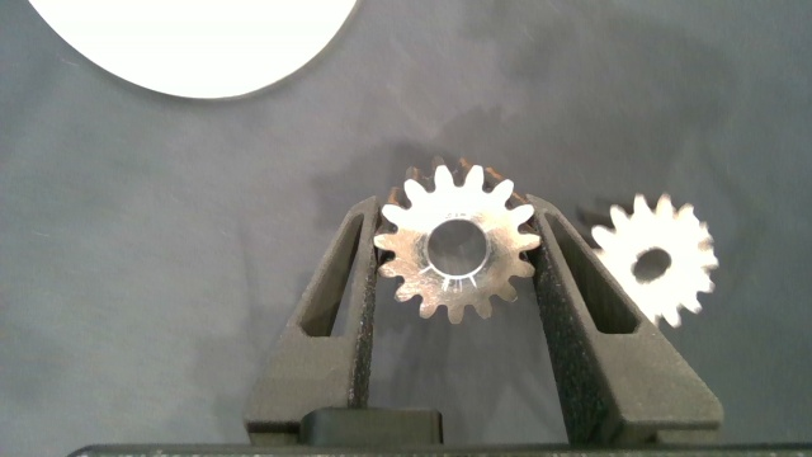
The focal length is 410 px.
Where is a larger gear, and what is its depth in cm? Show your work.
Location: (472, 205)
Endpoints: (442, 165), (468, 303)
Size in pixels = sqrt((468 - 442)^2 + (303 - 165)^2) = 140 px
True size ≈ 3.6 cm
Distance = focal length * true size / size in pixels = 410 * 3.6 / 140 = 10.5 cm
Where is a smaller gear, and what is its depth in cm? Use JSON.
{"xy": [664, 232], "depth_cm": 15.5}
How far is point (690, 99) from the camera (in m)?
0.174
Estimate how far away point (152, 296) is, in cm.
18.2
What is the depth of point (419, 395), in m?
0.189
